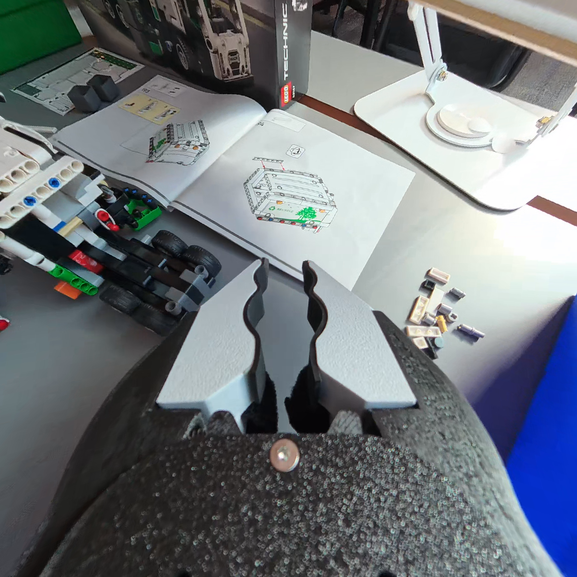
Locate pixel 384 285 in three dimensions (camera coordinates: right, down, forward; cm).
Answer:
(8.0, -0.2, 20.3)

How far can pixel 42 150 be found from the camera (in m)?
0.135

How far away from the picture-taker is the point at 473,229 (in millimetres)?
226

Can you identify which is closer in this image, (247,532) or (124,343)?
(247,532)

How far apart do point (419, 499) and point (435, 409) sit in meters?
0.024

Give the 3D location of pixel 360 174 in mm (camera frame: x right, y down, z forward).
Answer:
(76, -120, 253)

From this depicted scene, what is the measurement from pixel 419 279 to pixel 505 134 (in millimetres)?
222

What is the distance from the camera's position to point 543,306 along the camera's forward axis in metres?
0.192

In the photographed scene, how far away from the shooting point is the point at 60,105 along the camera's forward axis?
0.322 metres

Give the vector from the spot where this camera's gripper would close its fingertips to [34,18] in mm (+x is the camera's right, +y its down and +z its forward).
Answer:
(-365, -374, 197)

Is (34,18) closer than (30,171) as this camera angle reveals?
No

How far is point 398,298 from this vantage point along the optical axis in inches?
7.78

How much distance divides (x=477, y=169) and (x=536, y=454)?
0.837 feet

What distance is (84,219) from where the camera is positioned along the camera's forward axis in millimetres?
169

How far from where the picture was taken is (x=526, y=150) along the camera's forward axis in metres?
0.264

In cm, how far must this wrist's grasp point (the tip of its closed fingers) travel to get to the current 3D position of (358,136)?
22.8

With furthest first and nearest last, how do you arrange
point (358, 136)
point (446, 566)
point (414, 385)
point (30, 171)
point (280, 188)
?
1. point (358, 136)
2. point (280, 188)
3. point (30, 171)
4. point (414, 385)
5. point (446, 566)

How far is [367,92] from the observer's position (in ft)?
1.072

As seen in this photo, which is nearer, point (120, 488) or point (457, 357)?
point (120, 488)

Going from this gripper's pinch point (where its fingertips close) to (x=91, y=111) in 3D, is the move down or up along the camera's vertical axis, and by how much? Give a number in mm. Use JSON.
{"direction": "up", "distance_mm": 213}

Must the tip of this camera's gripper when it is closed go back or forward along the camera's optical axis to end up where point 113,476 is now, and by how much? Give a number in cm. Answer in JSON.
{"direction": "back", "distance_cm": 10.2}

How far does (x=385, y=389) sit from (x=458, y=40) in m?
1.333

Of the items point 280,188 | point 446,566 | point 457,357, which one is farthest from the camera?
point 280,188

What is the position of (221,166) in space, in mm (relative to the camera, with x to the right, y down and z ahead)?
(-69, -125, 250)

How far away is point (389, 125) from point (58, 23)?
0.520 metres

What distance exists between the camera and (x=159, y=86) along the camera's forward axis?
330mm

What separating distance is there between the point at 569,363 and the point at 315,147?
27.2 cm
